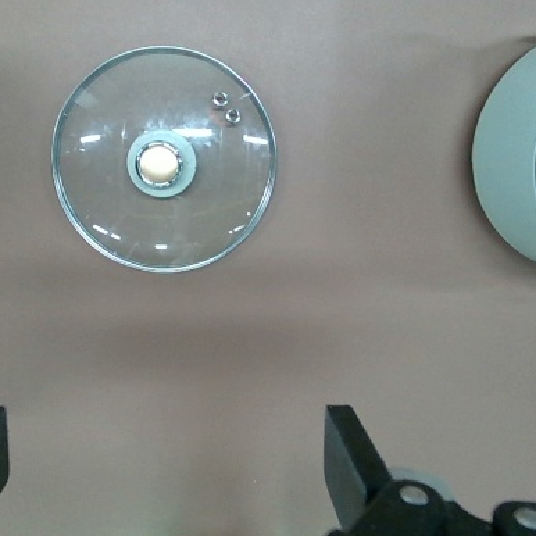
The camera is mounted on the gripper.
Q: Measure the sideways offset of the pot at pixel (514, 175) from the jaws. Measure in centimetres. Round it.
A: 29 centimetres right
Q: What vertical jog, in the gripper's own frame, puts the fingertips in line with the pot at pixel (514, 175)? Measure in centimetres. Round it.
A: 7 centimetres up
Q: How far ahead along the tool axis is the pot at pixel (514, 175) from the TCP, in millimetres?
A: approximately 322 millimetres
